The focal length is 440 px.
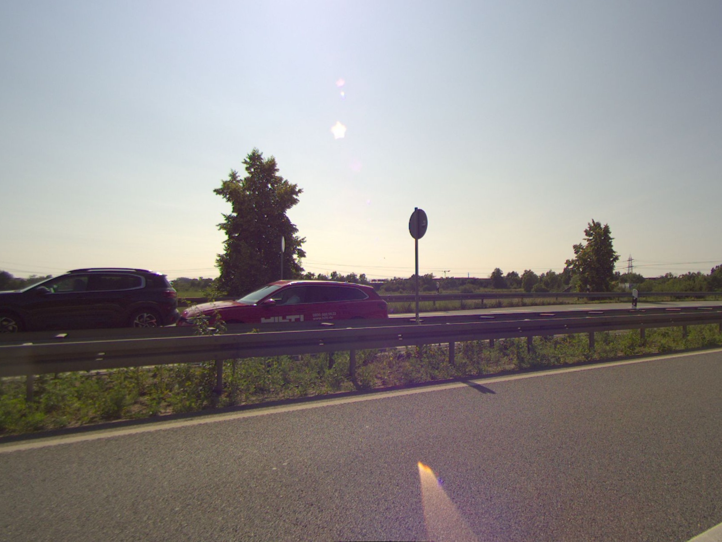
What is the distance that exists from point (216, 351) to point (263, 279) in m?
15.4

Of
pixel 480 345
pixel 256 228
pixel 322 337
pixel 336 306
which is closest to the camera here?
pixel 322 337

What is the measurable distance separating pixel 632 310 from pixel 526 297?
16.5m

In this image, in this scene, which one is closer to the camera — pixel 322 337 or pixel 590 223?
pixel 322 337

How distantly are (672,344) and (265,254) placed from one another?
1674 cm

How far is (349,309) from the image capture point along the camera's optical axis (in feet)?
34.1

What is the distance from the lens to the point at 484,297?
24.9 metres

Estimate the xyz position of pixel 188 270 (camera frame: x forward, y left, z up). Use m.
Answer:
(12.08, 4.57, 0.01)

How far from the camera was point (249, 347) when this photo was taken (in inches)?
231

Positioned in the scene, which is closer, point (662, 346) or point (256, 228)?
point (662, 346)

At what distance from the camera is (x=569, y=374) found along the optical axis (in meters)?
6.61

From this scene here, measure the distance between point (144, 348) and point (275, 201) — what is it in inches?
658

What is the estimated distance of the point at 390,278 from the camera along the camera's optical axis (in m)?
11.3

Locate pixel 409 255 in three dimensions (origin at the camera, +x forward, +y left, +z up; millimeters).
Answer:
(8935, -994, 300)

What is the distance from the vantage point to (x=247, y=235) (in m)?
21.3

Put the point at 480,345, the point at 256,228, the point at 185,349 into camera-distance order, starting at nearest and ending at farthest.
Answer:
the point at 185,349 → the point at 480,345 → the point at 256,228

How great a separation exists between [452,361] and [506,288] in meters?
19.8

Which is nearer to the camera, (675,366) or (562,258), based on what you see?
(675,366)

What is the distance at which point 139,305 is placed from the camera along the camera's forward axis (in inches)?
446

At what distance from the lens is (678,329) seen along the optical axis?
38.1 ft

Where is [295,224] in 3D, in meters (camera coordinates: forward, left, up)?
(21.72, 3.15, 2.15)

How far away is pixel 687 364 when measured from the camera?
24.2ft

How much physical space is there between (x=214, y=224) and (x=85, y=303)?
11.4m
